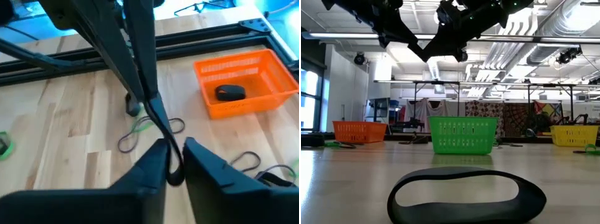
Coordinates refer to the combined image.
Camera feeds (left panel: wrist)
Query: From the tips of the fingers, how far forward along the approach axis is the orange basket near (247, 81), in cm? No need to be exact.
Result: That'd be 31 cm.
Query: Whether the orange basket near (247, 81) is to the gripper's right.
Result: yep
